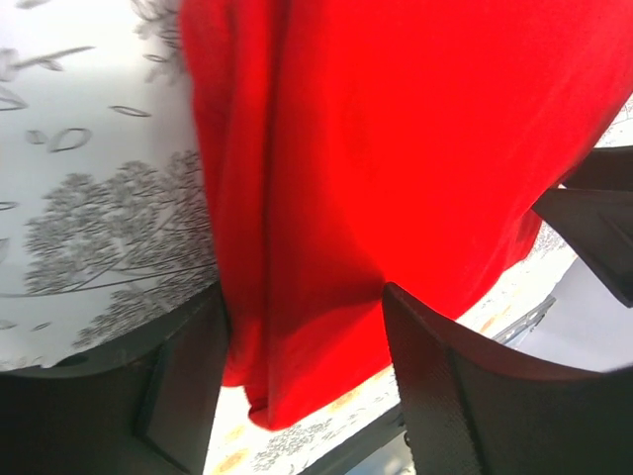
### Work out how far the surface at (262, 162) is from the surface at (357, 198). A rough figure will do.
4 cm

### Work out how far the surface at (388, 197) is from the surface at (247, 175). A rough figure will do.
6 cm

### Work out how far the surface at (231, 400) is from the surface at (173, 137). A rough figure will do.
15 cm

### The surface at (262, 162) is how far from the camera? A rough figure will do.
10 cm

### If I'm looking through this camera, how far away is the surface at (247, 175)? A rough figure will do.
10 cm

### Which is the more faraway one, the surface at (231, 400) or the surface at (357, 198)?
The surface at (231, 400)

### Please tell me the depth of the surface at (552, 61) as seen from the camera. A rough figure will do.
16 cm

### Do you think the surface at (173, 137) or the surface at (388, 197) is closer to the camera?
The surface at (173, 137)

